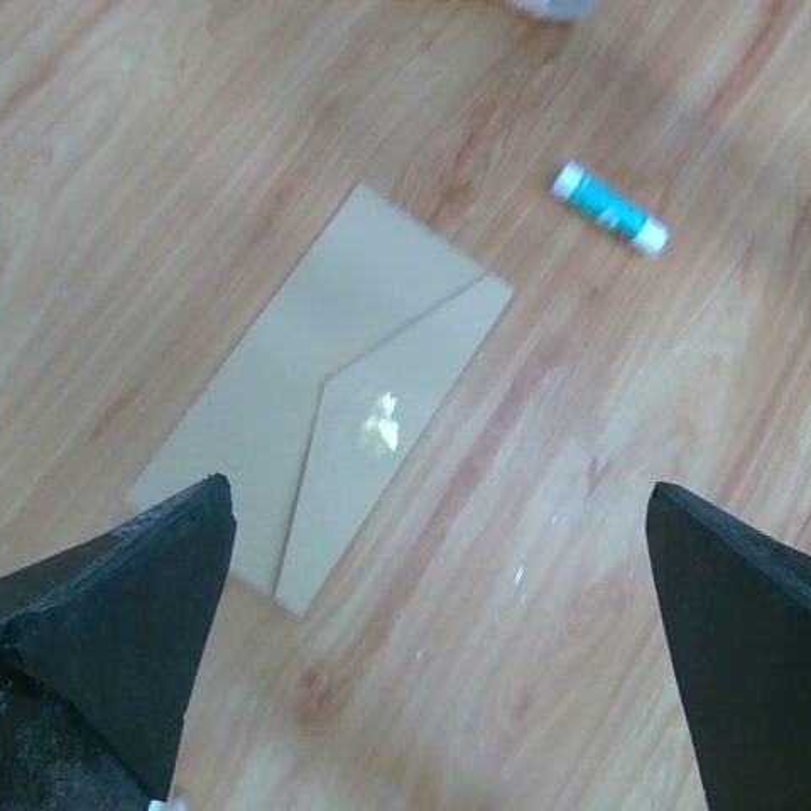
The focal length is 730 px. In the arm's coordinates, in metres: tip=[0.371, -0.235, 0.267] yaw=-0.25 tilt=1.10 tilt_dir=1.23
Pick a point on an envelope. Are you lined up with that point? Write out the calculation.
Envelope: pixel (304, 421)
Spot straight below the gripper: (356, 535)
Gap right in the picture ≈ -0.030 m
Gap up in the picture ≈ 0.060 m
Picture right, in the arm's axes = (cos(yaw), sin(yaw)) = (cos(-0.25), sin(-0.25)) = (0.969, -0.247)
Picture up, in the arm's axes = (-sin(yaw), cos(yaw)) = (0.247, 0.969)
Move = gap right × picture right + gap up × picture up = -0.030 × (0.969, -0.247) + 0.060 × (0.247, 0.969) = (-0.014, 0.066) m
Goal = tip + move = (0.371, -0.235) + (-0.014, 0.066) = (0.357, -0.169) m
Length of the move = √((-0.014)² + 0.066²) = 0.067 m
Lined up (within 0.02 m)? 0.067 ≥ 0.02, so no
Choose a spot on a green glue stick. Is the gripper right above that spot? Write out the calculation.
Green glue stick: pixel (578, 186)
Spot straight below the gripper: (356, 535)
Gap right in the picture ≈ 0.125 m
Gap up in the picture ≈ 0.207 m
Picture right, in the arm's axes = (cos(yaw), sin(yaw)) = (cos(-0.25), sin(-0.25)) = (0.969, -0.247)
Picture up, in the arm's axes = (-sin(yaw), cos(yaw)) = (0.247, 0.969)
Move = gap right × picture right + gap up × picture up = 0.125 × (0.969, -0.247) + 0.207 × (0.247, 0.969) = (0.172, 0.170) m
Goal = tip + move = (0.371, -0.235) + (0.172, 0.170) = (0.543, -0.065) m
Length of the move = √(0.172² + 0.170²) = 0.242 m
Lined up (within 0.02 m)? 0.242 ≥ 0.02, so no
